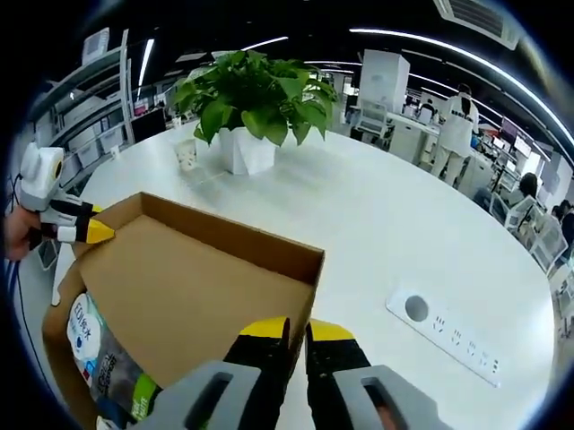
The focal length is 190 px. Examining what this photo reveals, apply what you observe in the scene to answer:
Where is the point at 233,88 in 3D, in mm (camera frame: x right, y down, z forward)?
(-119, -271, 269)

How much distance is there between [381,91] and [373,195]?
5.177 metres

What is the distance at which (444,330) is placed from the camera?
6.99 inches

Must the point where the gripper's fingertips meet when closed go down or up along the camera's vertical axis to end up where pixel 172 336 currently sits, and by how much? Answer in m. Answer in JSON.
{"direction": "down", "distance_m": 0.033}

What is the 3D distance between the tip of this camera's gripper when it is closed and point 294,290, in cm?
4.3

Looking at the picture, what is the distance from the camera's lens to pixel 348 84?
408.6cm

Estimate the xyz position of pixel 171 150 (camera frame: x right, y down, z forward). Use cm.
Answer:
(-52.3, -33.7, 61.5)

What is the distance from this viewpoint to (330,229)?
0.313m

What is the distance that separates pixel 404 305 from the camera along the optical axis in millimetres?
214

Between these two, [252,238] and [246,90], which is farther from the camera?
[246,90]

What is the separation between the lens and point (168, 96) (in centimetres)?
363.4

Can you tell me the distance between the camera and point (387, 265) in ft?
0.860

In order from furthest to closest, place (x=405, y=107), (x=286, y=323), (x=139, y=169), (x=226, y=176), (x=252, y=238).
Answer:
1. (x=405, y=107)
2. (x=139, y=169)
3. (x=226, y=176)
4. (x=252, y=238)
5. (x=286, y=323)

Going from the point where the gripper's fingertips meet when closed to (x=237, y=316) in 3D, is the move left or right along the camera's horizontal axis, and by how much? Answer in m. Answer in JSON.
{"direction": "left", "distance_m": 0.061}

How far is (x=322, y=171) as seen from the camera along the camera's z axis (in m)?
0.474

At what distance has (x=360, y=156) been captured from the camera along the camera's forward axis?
59.2 cm

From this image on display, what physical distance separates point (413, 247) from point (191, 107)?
52.6 centimetres

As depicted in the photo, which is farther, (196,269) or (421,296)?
(421,296)

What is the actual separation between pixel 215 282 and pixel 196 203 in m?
0.247

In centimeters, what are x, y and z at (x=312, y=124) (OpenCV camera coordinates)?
(3.1, -20.9, 32.6)

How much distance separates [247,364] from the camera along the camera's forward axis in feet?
0.198

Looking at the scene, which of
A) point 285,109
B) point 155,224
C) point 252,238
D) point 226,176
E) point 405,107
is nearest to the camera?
point 252,238

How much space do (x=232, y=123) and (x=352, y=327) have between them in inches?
15.74

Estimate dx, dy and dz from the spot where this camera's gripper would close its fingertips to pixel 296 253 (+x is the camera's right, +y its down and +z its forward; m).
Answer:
(-0.011, -0.035, 0.037)

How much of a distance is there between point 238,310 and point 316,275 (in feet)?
0.251

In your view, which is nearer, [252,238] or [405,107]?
[252,238]

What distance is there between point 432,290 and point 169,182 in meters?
0.629
